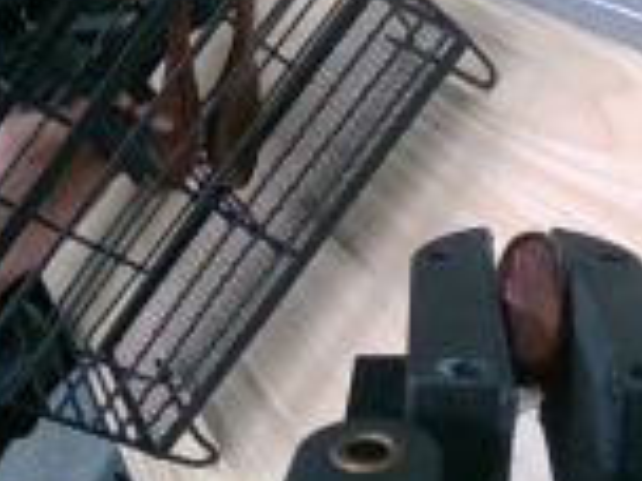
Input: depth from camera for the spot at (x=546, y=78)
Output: Somewhere near 0.342 meters.
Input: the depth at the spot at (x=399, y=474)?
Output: The camera is 0.067 meters from the spot at (x=399, y=474).
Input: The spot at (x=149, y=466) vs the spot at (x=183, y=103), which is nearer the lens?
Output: The nearer one is the spot at (x=183, y=103).
